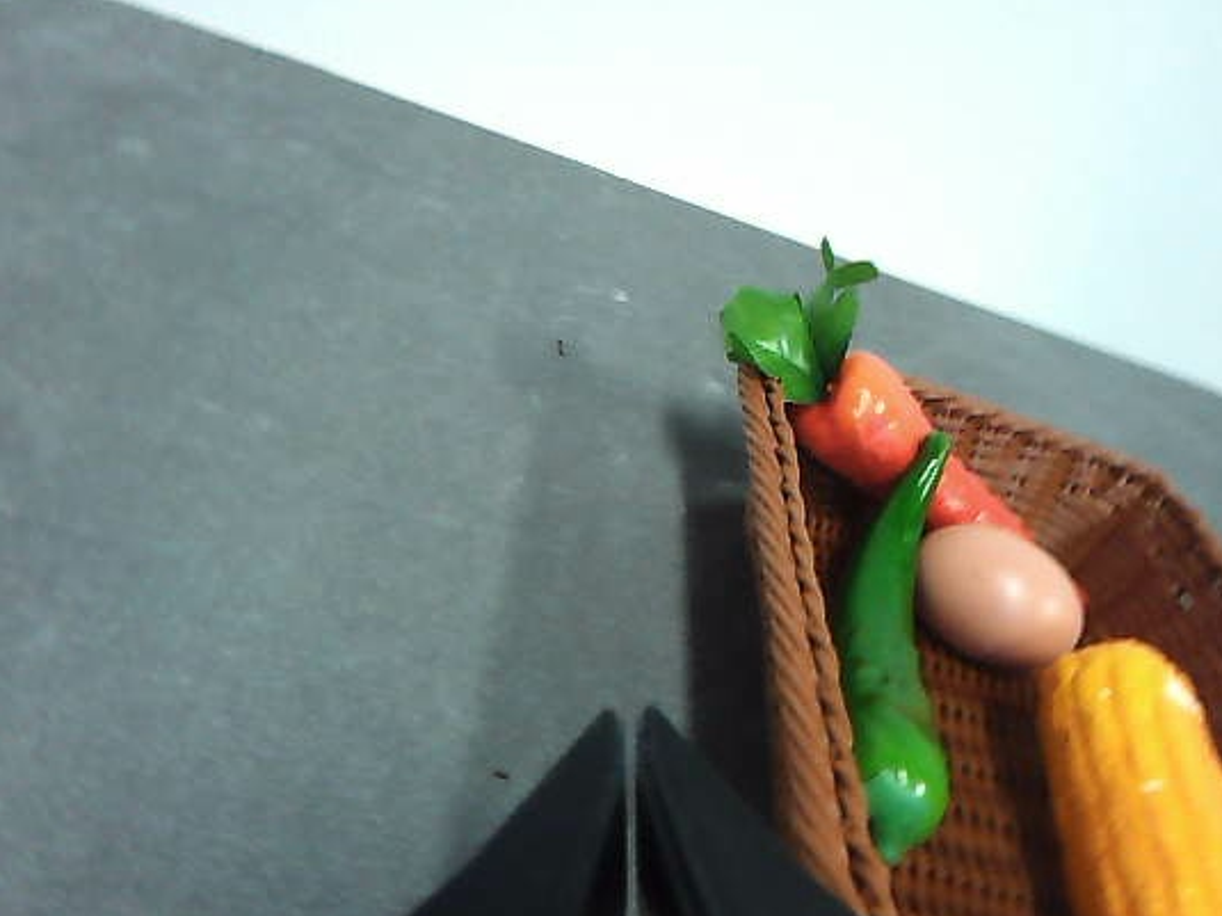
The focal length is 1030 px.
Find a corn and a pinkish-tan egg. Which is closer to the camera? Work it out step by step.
Corn: pixel (1170, 841), depth ≈ 25.5 cm
Pinkish-tan egg: pixel (997, 597), depth ≈ 34.4 cm
Compare the depths: 25.5 < 34.4
Closer to the camera: corn
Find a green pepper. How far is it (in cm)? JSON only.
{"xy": [887, 668], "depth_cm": 29.7}
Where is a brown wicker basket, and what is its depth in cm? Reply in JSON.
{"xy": [1166, 533], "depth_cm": 41.4}
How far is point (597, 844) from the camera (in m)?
0.092
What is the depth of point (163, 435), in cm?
32.6
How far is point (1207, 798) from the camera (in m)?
0.266
